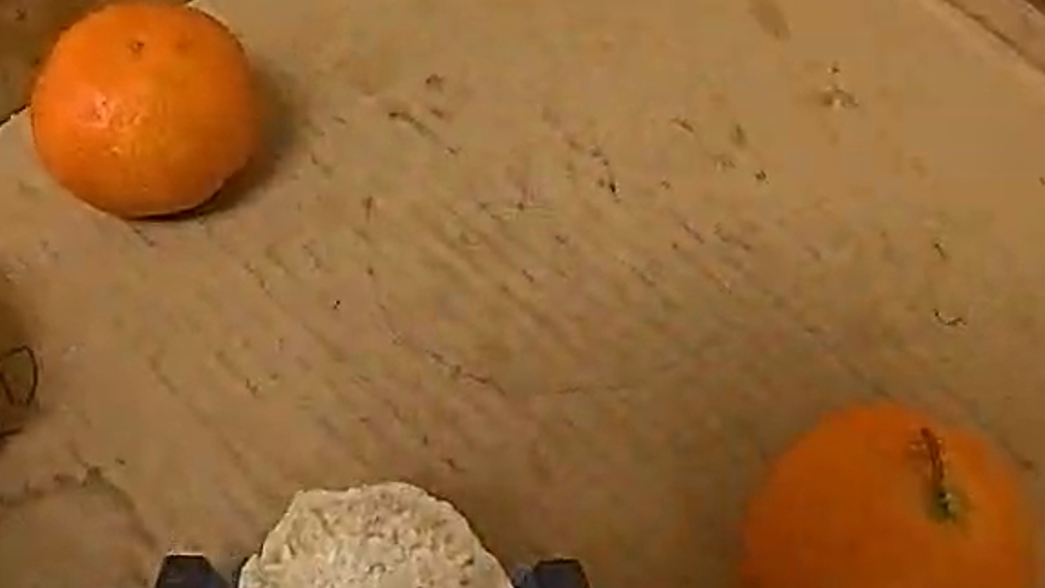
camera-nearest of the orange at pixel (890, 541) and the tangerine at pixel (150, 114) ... orange
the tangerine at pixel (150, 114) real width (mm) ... 33
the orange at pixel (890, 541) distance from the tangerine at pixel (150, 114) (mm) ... 106
